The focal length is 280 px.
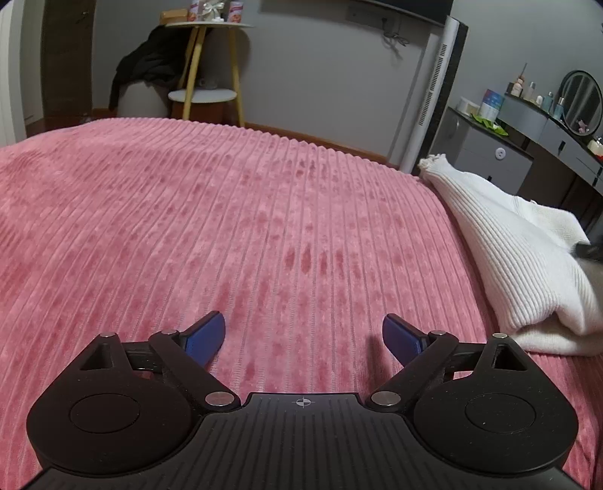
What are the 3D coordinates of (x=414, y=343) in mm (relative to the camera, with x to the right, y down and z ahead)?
(46, 39, 106)

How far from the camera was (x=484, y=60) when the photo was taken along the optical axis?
1.007 m

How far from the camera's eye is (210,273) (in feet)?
0.572

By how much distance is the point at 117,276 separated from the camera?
0.508 feet

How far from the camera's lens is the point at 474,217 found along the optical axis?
23.8cm

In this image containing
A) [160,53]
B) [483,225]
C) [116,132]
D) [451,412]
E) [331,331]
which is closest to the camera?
[451,412]

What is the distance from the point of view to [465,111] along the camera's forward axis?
45.03 inches

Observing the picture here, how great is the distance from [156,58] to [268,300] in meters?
1.617

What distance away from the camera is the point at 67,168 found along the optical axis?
0.224 metres

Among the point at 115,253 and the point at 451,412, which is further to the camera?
the point at 115,253

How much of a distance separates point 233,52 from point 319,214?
4.863ft

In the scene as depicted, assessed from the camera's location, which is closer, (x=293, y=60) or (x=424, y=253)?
(x=424, y=253)

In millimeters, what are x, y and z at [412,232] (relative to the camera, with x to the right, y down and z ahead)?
(102, -14, 248)

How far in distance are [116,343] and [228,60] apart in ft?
5.640

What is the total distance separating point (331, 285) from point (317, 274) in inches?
0.48

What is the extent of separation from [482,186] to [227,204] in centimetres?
29.5

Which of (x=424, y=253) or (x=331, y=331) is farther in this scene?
(x=424, y=253)

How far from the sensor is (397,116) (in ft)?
4.707

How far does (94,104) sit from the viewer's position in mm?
1665

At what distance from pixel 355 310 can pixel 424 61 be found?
1.541m

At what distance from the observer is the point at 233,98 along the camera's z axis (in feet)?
4.384

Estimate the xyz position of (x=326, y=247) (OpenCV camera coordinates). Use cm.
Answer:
(1.8, 0.0, 21.2)

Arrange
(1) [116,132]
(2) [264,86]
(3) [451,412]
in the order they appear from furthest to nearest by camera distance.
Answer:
(2) [264,86]
(1) [116,132]
(3) [451,412]
